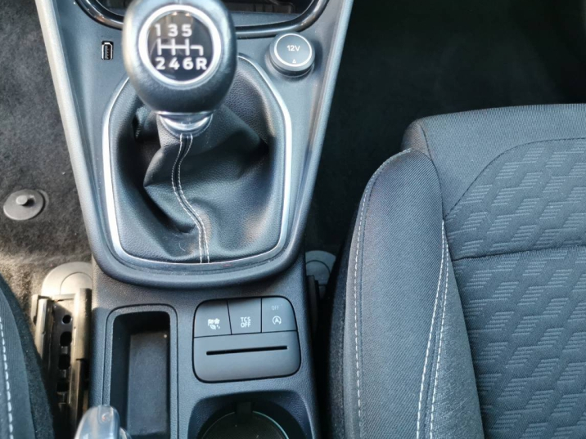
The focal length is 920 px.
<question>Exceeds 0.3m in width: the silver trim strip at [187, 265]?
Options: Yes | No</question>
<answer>No</answer>
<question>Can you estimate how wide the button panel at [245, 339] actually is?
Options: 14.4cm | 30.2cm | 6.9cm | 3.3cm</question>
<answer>6.9cm</answer>
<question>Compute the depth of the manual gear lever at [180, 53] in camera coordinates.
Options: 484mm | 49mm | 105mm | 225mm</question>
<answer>484mm</answer>
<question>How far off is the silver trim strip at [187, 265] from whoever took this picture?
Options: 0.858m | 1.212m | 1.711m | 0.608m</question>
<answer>0.608m</answer>
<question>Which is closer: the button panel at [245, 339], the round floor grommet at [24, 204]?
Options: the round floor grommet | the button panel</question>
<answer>the button panel</answer>
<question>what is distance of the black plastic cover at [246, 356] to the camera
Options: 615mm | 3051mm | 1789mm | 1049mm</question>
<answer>615mm</answer>
